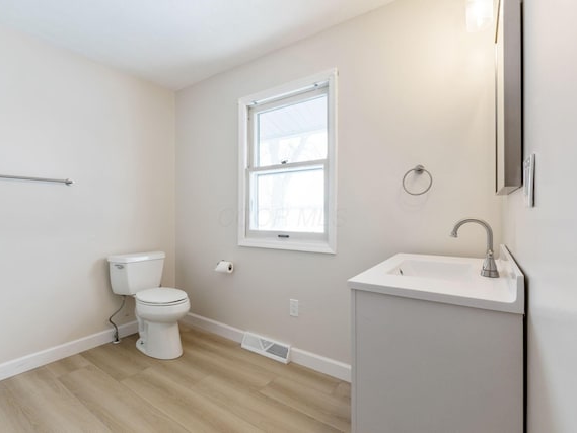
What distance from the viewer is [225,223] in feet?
8.05

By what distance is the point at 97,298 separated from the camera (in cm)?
229

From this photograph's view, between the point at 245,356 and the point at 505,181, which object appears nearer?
the point at 505,181

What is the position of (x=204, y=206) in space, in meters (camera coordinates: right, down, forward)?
(-0.77, -0.09, 2.60)

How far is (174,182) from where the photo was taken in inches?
112

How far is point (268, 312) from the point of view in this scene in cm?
220

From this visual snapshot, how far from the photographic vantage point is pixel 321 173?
2.02 m

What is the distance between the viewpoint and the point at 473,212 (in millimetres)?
1502

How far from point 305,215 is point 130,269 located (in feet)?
4.78

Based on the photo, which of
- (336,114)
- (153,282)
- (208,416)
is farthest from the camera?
(153,282)

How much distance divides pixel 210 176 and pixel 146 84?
1.06m

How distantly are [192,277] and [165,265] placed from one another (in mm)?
308

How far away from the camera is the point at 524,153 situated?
2.88ft

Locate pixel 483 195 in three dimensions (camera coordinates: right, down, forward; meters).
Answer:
(0.99, -0.11, 1.48)

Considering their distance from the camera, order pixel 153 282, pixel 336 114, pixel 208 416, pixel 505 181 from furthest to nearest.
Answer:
1. pixel 153 282
2. pixel 336 114
3. pixel 208 416
4. pixel 505 181

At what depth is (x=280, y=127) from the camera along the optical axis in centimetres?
226

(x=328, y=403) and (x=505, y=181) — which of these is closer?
(x=505, y=181)

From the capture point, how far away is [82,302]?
2.20 meters

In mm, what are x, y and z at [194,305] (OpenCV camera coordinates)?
(-892, 840, 2668)

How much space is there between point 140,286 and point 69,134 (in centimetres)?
129

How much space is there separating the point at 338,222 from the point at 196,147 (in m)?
1.58

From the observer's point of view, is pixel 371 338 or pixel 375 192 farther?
pixel 375 192

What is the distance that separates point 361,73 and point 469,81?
60 cm
